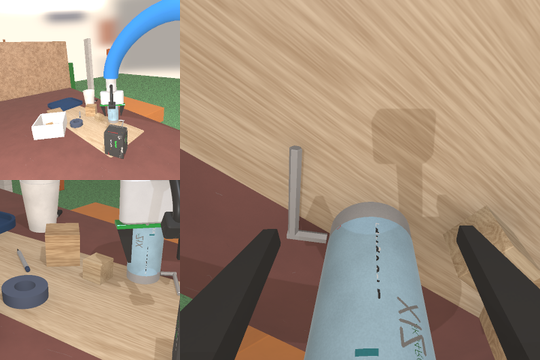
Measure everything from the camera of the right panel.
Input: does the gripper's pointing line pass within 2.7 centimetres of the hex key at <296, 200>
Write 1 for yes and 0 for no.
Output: 0
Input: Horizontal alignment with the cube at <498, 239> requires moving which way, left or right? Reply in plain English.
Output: The cube at <498, 239> lies to the gripper's right.
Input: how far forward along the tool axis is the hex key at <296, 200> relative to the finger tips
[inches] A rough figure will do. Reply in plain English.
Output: The gripper's remaining advance to be level with the hex key at <296, 200> is 2 inches.
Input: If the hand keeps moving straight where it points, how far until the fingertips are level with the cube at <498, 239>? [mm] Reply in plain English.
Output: Only counting the approach direction, the cube at <498, 239> is forward of the fingertip plane by 27 millimetres.
